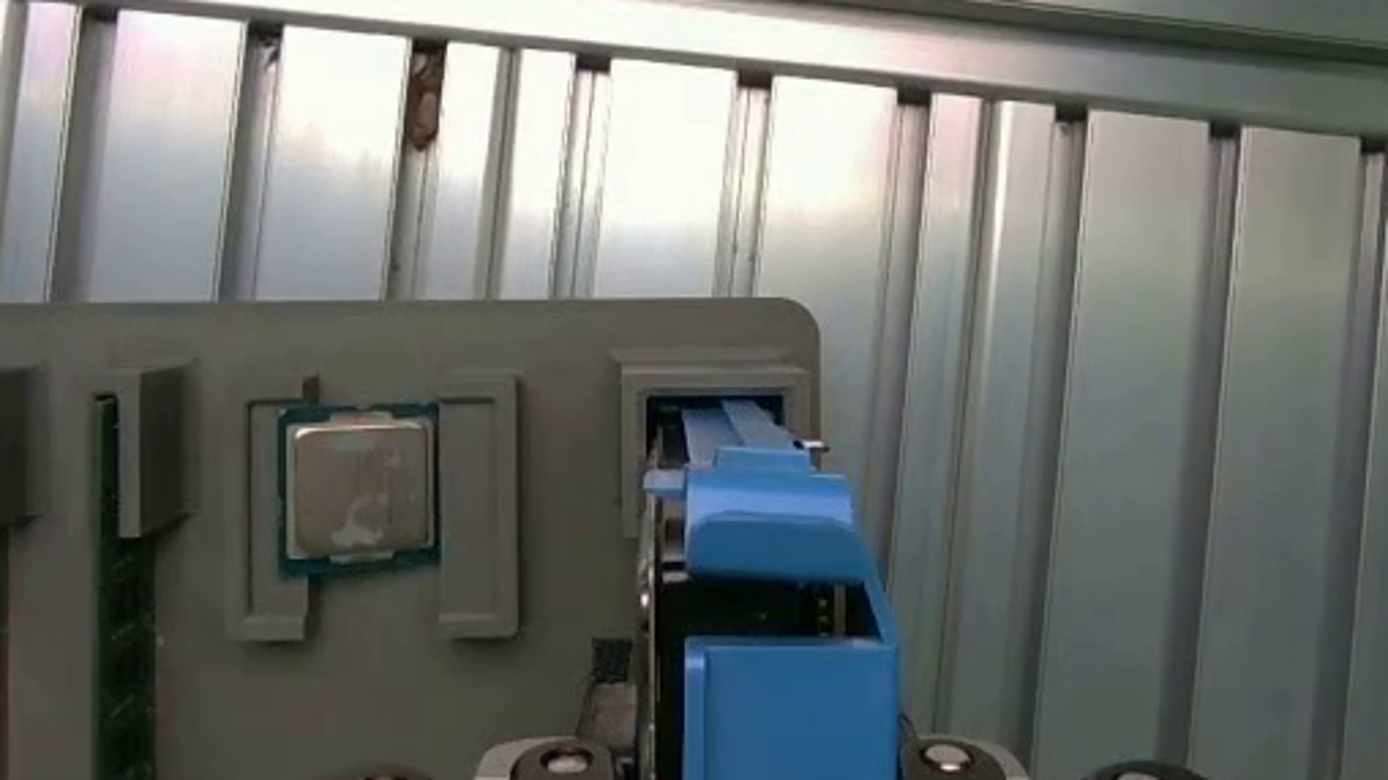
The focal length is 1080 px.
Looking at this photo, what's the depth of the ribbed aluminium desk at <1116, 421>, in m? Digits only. 0.268
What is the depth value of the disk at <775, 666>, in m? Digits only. 0.105
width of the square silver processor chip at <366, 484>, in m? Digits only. 0.032
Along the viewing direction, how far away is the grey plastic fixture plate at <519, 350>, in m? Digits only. 0.252
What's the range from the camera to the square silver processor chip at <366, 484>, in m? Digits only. 0.243
